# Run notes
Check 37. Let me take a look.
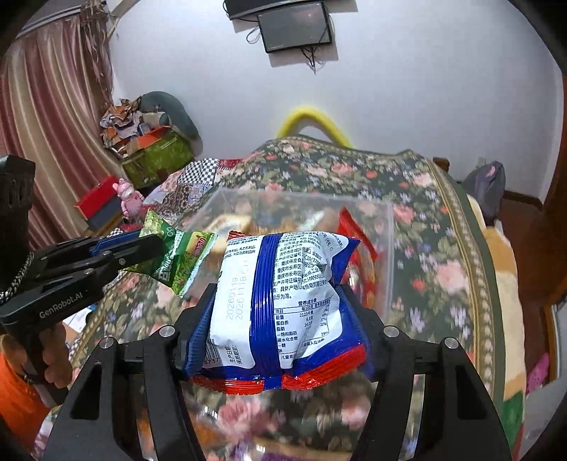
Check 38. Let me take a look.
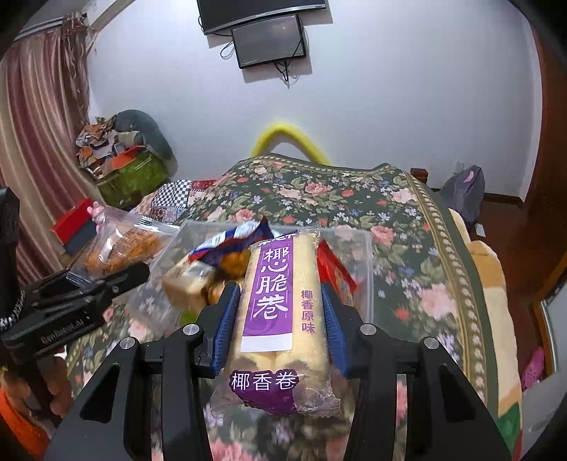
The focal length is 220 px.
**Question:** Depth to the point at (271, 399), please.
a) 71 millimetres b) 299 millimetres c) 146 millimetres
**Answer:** a)

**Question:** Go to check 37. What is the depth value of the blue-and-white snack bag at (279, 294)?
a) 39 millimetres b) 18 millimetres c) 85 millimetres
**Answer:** c)

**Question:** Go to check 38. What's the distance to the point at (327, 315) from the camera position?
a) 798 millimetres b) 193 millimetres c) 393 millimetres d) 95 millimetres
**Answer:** d)

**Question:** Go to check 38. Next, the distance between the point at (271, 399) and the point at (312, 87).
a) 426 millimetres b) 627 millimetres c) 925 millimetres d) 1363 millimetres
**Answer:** d)

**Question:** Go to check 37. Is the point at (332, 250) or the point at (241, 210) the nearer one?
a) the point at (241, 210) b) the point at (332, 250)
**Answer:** b)

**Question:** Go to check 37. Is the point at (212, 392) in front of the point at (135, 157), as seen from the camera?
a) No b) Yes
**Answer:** b)

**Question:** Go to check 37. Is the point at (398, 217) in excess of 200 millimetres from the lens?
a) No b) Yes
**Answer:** b)

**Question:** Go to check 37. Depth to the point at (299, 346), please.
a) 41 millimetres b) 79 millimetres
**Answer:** b)

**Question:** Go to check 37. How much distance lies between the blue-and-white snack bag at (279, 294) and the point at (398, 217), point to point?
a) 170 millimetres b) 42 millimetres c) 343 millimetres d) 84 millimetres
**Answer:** c)

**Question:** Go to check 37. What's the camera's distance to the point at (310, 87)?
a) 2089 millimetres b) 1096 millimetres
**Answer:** b)

